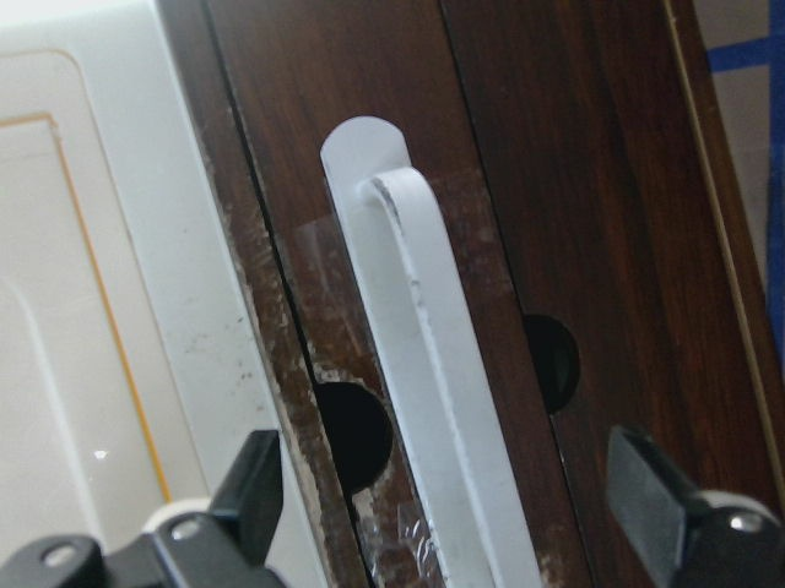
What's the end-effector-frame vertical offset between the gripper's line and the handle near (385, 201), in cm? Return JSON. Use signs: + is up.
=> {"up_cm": 6}
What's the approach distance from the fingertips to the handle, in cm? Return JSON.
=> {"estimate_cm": 2}
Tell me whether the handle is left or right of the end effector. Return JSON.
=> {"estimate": "left"}
